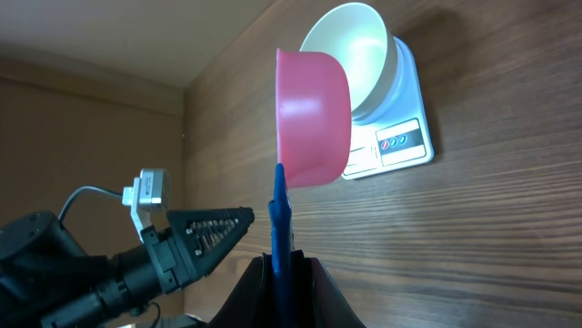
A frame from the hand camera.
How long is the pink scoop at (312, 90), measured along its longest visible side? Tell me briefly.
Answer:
It comes to about 65 mm.
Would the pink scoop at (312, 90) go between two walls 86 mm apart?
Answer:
Yes
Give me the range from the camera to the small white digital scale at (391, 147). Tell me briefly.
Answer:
Estimated at 431 mm.
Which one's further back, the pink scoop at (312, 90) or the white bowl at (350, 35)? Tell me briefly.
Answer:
Farther: the white bowl
